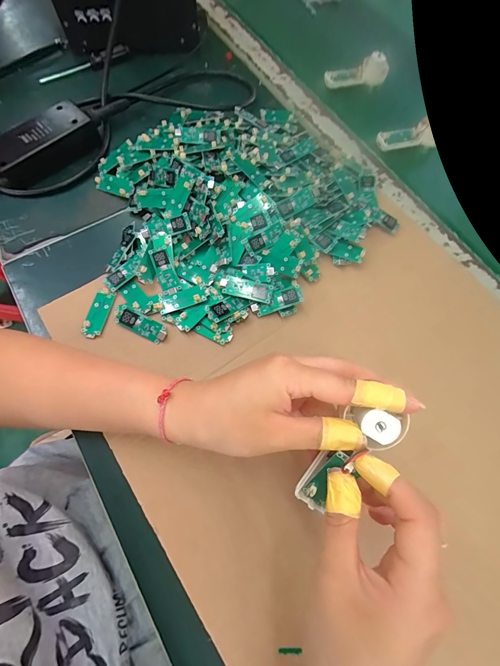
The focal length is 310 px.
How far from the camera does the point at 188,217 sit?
32.5cm

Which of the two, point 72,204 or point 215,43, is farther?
point 215,43

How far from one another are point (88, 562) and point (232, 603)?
11.9 centimetres

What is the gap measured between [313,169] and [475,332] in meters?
0.254

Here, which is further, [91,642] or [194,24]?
[194,24]

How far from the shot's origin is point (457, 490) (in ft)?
0.965

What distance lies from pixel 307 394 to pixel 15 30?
64.0cm

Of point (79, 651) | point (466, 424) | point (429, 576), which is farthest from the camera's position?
point (466, 424)

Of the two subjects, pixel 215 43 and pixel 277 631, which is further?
pixel 215 43

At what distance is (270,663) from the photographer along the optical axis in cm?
21.6

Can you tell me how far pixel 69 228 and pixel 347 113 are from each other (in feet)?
1.432

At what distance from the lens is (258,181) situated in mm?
341

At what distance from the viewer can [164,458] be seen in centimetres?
26.1

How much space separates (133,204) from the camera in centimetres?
34.4

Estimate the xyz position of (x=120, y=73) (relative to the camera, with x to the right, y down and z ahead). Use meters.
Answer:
(-0.178, -0.355, 0.423)

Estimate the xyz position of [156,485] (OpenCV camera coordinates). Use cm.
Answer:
(-7.7, 12.5, 25.4)

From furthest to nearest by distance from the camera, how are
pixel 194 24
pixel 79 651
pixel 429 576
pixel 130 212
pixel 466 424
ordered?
pixel 194 24 → pixel 130 212 → pixel 466 424 → pixel 79 651 → pixel 429 576

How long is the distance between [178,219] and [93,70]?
297 mm

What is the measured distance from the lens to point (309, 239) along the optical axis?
13.04 inches

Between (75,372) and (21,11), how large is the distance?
22.99 inches

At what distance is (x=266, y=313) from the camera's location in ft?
1.012

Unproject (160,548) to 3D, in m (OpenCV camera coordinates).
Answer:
(-0.069, 0.167, 0.239)

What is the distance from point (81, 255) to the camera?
0.345 metres
